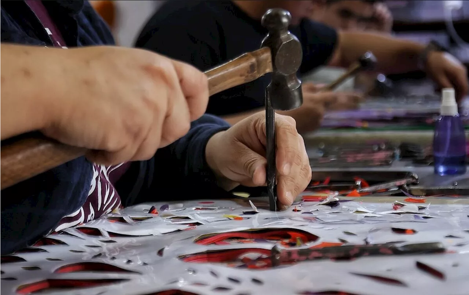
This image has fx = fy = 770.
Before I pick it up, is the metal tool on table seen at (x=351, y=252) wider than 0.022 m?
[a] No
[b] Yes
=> a
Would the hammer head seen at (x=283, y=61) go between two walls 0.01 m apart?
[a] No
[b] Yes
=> a
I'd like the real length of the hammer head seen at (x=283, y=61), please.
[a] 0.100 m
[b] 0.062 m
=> a
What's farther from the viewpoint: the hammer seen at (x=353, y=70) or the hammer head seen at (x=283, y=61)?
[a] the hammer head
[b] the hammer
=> b
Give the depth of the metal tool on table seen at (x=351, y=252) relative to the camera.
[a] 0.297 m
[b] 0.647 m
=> b
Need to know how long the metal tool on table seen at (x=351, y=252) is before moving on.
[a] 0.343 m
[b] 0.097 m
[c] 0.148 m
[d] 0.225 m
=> c
